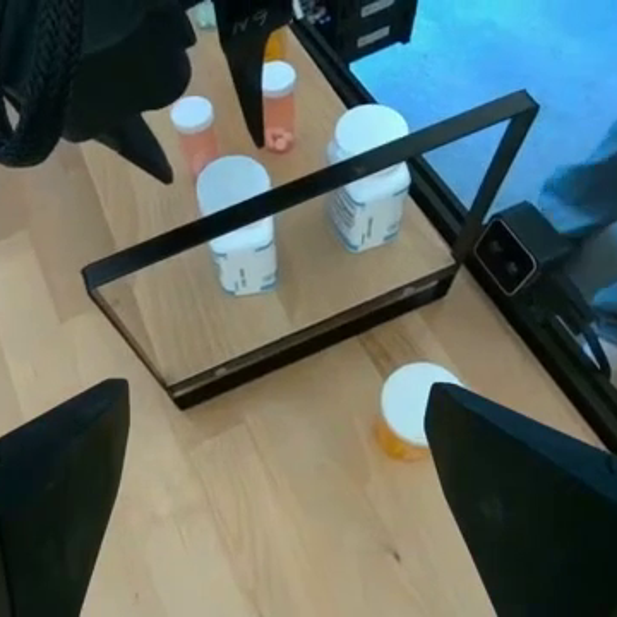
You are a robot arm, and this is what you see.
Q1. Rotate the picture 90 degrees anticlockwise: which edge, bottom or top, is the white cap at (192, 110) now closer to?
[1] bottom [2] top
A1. 1

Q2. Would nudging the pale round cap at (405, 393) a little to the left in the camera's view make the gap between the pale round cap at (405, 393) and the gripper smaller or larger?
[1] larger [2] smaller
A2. 2

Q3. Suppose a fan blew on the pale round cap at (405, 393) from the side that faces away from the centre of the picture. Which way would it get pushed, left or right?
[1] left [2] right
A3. 1

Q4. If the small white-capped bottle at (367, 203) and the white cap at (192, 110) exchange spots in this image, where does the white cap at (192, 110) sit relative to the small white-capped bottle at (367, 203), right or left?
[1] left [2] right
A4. 2

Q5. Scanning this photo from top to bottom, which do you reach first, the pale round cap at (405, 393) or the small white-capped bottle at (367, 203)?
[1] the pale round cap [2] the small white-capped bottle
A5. 2

